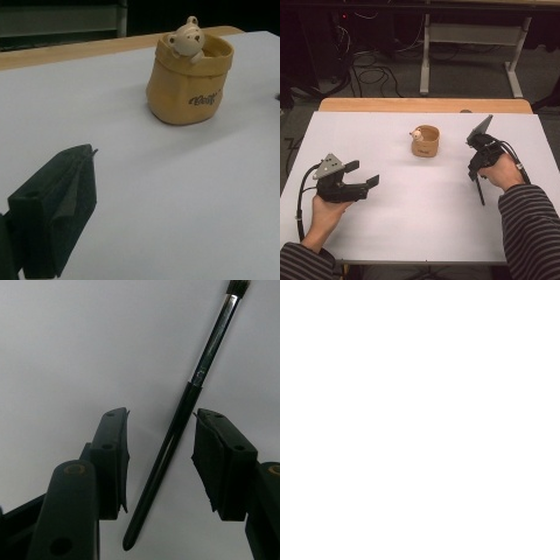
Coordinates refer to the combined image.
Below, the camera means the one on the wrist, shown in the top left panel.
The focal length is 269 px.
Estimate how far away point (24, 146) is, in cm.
23.8
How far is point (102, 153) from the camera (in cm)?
24.6
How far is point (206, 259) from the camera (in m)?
0.183
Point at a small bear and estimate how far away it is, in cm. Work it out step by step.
Location: (186, 39)
Endpoints: (181, 27), (196, 61)
Span in the image = sqrt((196 - 181)^2 + (61 - 27)^2) = 37 px
True span ≈ 3.2 cm
Depth = focal length * true span / span in the image = 269 * 3.2 / 37 = 23.3 cm
